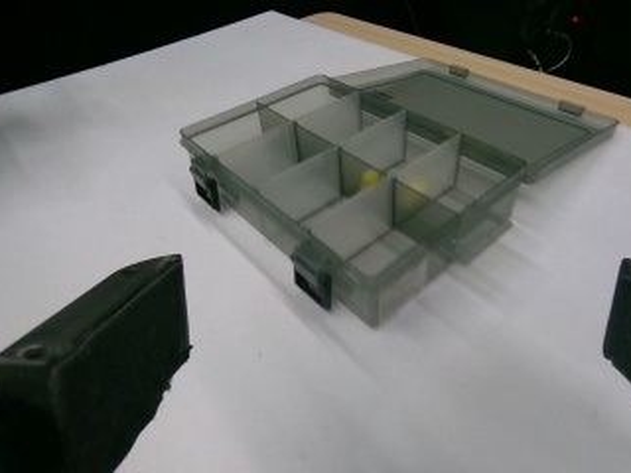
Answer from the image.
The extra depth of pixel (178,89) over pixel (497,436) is 30.5 centimeters.
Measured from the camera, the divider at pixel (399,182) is 24.0 centimeters away.
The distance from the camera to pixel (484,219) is 23.2 centimeters.
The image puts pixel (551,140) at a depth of 30.8 centimeters.
